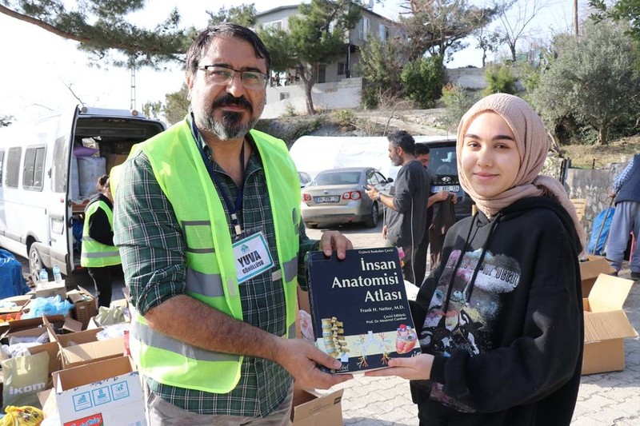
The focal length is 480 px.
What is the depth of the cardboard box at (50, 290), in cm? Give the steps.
Edges: (35, 289), (66, 289)
Actual size ~ 34.1 cm
Size in pixels = 66 - 35 = 31 px
Depth = focal length * actual size / size in pixels = 480 * 34.1 / 31 = 528.0 cm
